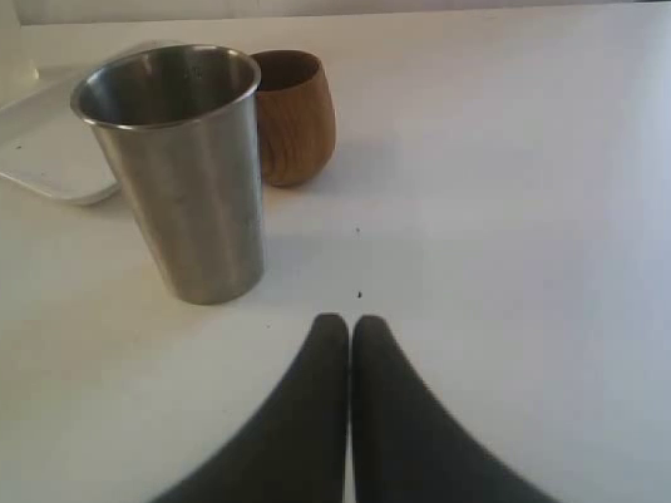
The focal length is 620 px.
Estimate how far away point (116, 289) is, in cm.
36.3
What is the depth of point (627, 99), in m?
0.50
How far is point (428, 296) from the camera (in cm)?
33.8
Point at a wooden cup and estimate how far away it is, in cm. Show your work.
Location: (295, 114)
Opposite edges: (291, 50), (301, 184)
Apparent span = sqrt((301 - 291)^2 + (184 - 50)^2) = 134 px
Actual span: about 9.0 cm
Distance from the camera = focal length * actual span / apparent span = 620 * 9.0 / 134 = 41.6 cm
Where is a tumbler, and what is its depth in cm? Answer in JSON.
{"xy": [179, 177], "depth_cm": 27.7}
